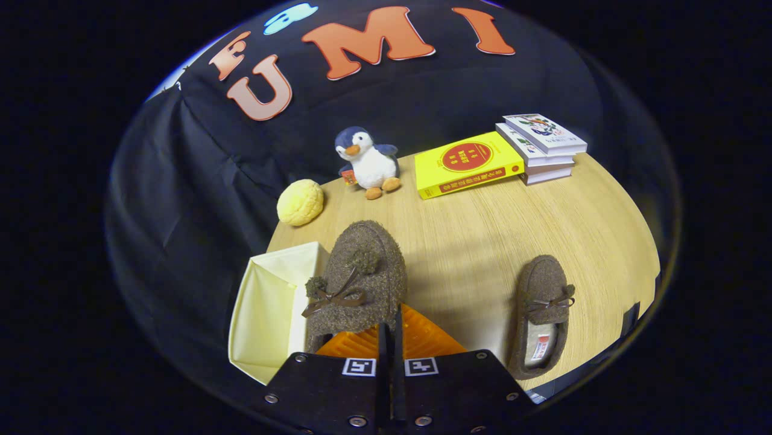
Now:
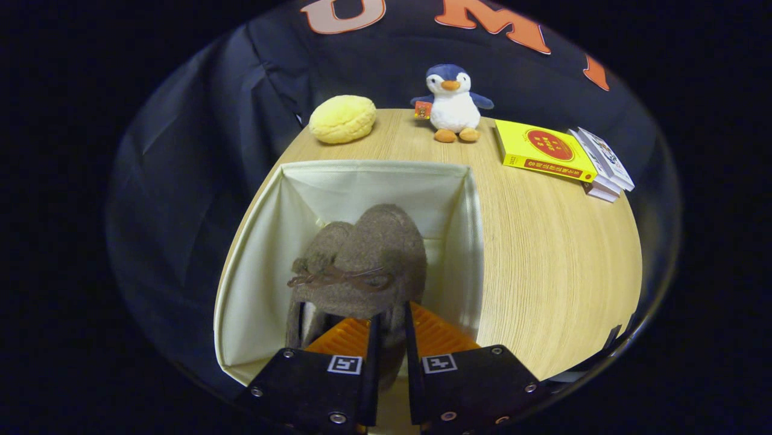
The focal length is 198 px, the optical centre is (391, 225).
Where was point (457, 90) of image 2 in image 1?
[360, 152]
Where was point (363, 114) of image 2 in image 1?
[308, 198]
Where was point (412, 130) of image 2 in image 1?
[353, 195]
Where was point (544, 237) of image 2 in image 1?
[469, 254]
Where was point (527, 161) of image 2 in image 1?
[441, 187]
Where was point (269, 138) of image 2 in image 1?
[264, 222]
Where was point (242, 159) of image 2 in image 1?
[247, 243]
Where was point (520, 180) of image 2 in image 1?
[440, 207]
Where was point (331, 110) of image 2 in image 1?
[286, 202]
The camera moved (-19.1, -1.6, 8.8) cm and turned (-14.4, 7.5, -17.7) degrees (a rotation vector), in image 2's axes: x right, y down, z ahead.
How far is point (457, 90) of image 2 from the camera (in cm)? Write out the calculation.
Same point in image 1: (360, 152)
Lens distortion: too large to triangulate
Depth ≈ 30.7 cm
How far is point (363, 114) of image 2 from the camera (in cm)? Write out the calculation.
Same point in image 1: (308, 198)
Lens distortion: too large to triangulate
Depth ≈ 37.9 cm
